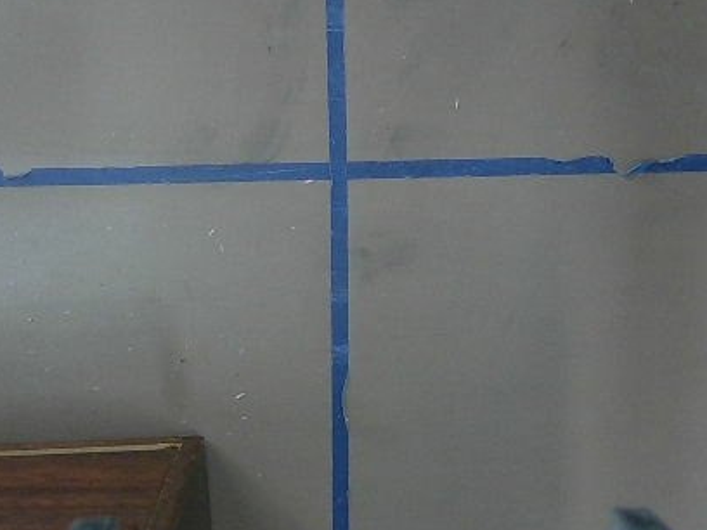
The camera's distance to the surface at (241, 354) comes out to 46.4 centimetres.
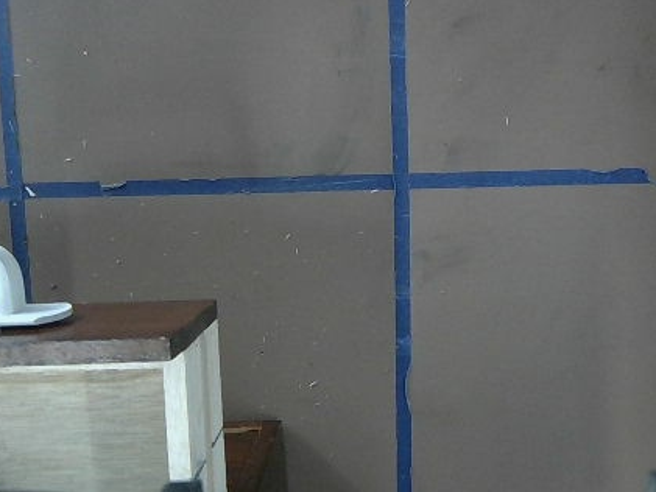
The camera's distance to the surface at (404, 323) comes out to 46.3 centimetres.
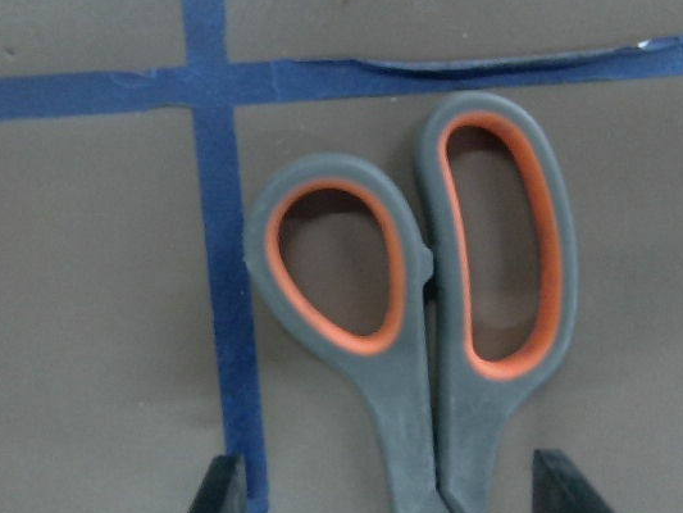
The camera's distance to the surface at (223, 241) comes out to 14.6 centimetres.
